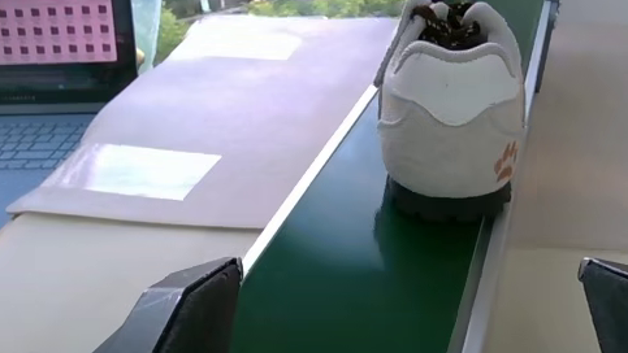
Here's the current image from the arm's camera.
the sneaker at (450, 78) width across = 5 centimetres
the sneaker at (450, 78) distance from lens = 16 centimetres
